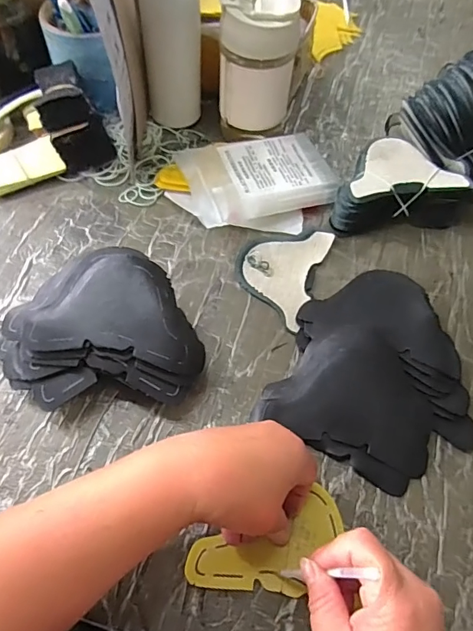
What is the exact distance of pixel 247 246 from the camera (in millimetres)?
486

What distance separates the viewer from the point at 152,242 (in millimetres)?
488

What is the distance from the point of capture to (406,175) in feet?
1.616

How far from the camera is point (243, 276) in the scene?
470mm

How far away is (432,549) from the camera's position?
1.135 ft

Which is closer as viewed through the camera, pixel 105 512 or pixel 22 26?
pixel 105 512

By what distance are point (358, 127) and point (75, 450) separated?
0.507 m

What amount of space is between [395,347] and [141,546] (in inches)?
10.49

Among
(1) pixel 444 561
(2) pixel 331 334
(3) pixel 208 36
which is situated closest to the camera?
(1) pixel 444 561

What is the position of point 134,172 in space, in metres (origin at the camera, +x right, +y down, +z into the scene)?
(-0.118, -0.165, 0.530)

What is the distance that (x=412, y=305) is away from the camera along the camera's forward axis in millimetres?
432

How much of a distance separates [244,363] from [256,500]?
0.156 m

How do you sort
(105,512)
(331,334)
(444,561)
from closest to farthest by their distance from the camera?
(105,512), (444,561), (331,334)

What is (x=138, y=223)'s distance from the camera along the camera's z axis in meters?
0.503

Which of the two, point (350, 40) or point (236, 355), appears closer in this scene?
point (236, 355)

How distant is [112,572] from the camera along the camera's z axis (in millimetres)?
258

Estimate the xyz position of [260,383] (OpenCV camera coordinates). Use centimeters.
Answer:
(2.2, 6.1, 41.2)

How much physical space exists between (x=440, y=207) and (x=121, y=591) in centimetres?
47.4

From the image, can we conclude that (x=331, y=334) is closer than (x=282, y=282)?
Yes

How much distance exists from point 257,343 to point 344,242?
0.162m

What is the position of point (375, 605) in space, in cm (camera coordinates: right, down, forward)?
(7.3, 15.3, 24.1)

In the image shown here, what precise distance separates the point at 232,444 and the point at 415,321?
0.229m

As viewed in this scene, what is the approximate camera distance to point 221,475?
0.892 feet
